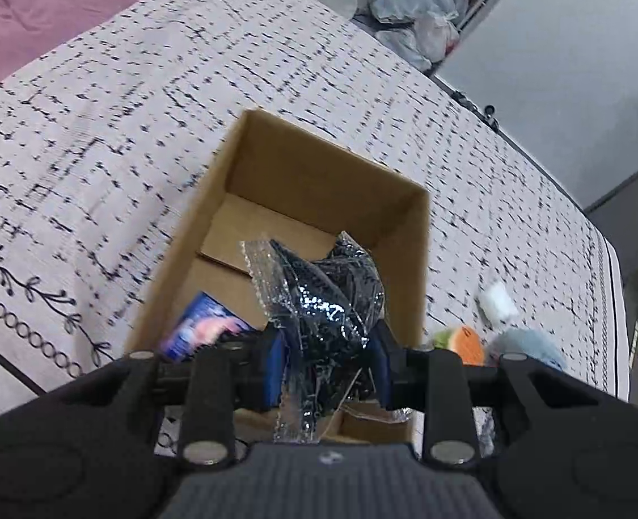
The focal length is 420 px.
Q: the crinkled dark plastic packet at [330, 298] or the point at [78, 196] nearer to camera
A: crinkled dark plastic packet at [330, 298]
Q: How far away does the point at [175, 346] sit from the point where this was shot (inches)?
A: 10.0
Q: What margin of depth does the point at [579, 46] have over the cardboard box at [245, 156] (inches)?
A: 33.8
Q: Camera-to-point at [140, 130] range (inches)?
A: 13.0
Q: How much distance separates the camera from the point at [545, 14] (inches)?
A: 45.7
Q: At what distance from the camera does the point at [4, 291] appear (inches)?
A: 9.0
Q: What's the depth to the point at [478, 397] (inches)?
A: 3.7
